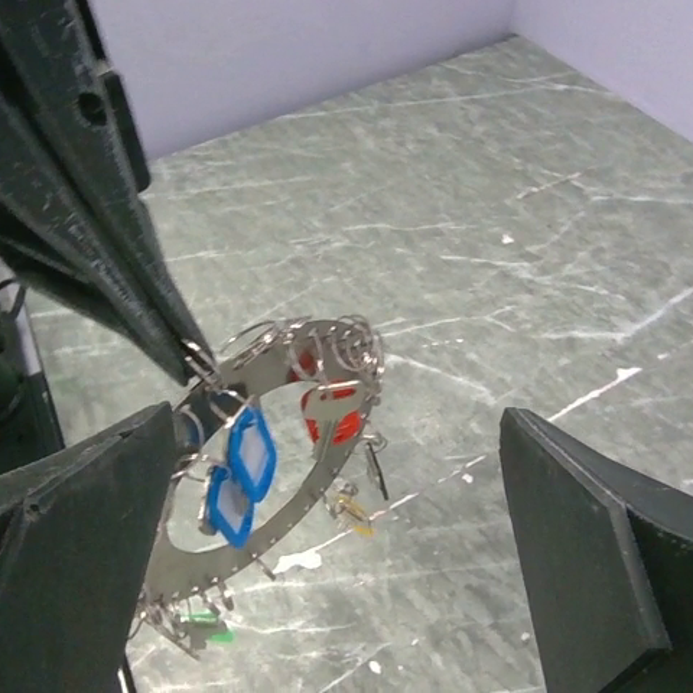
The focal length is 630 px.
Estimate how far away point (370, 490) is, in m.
0.453
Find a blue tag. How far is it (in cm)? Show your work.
Location: (250, 441)
Opposite edges: (251, 407), (251, 500)
Size in pixels = 500 − 407 = 93 px
Physical size ≈ 3.0 cm
Distance = focal length × physical size / size in pixels = 630 × 3.0 / 93 = 20.3 cm
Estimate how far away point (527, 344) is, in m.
0.529
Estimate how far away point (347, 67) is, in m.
0.804
